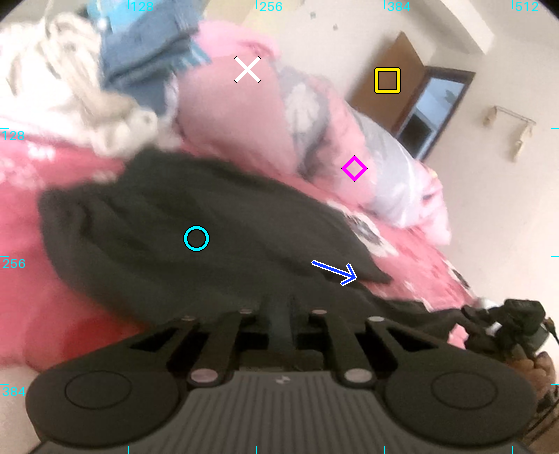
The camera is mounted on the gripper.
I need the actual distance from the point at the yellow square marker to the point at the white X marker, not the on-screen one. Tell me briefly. Estimated: 91.4 inches.
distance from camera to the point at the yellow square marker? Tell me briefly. 83.3 inches.
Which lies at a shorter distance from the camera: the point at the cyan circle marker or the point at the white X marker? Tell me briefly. The point at the cyan circle marker, by the look of it.
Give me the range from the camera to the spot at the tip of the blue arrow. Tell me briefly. I'd estimate 16.1 inches.
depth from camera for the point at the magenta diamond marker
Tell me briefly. About 27.7 inches.
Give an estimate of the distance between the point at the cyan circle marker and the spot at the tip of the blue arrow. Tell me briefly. I get 10.1 inches.
